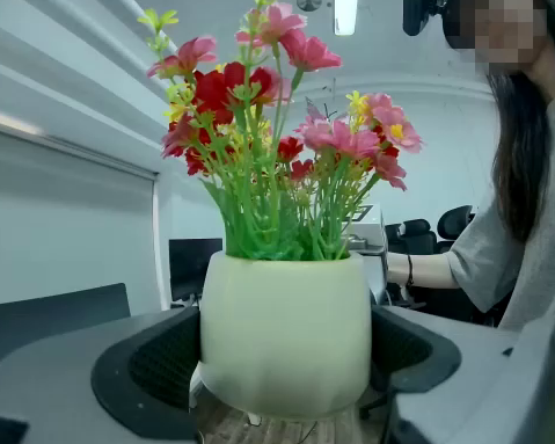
the surface at (196, 267) camera depth (centimetres)	110.4
the surface at (304, 311) ↔ the surface at (374, 266) distance (centimetres)	15.7
the pot @ (286, 330) distance from lens (centimetres)	6.1
